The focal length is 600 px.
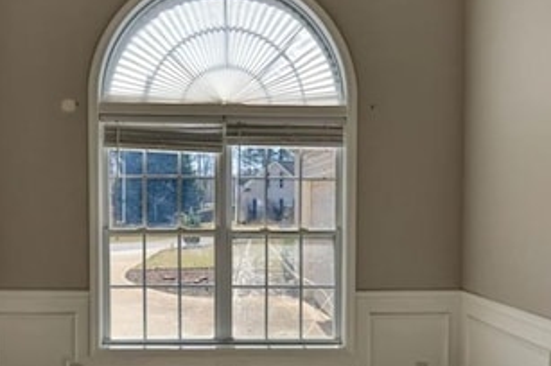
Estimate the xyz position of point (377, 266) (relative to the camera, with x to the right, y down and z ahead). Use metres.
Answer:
(0.63, 0.53, 3.79)

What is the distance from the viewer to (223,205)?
3.75m

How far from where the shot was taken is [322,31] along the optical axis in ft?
12.6

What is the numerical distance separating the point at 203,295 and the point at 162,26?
1.72 metres

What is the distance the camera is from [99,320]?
357cm

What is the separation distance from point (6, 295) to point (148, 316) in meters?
0.87

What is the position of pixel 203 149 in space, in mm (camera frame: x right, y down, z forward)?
(-453, -202, 3720)

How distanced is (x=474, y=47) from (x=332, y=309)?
1798 millimetres

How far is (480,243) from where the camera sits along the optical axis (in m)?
3.59

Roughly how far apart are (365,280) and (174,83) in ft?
5.63

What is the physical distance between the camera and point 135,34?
3742 mm

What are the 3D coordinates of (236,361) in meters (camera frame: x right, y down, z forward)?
(-0.25, 1.11, 3.65)

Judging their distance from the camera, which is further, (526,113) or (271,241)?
(271,241)

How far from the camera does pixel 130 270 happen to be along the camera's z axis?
12.1ft

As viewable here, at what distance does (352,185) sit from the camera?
149 inches

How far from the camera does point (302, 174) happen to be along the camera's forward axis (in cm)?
384

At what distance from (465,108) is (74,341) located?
110 inches

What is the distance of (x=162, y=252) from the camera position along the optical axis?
146 inches

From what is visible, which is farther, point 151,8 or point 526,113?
point 151,8

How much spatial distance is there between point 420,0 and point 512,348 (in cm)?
211
